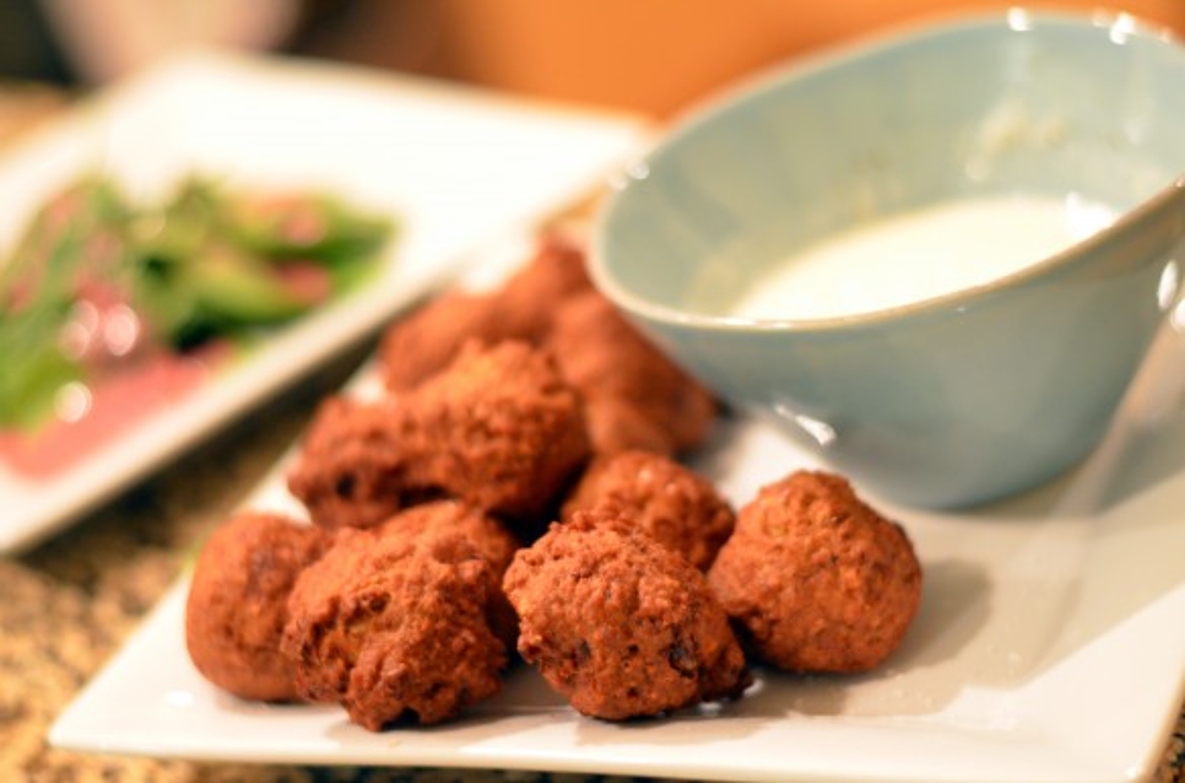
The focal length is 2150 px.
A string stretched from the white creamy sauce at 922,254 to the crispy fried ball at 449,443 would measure 9.6 cm.
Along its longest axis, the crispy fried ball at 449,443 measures 5.2 cm.
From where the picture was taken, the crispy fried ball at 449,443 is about 36.5 cm away.
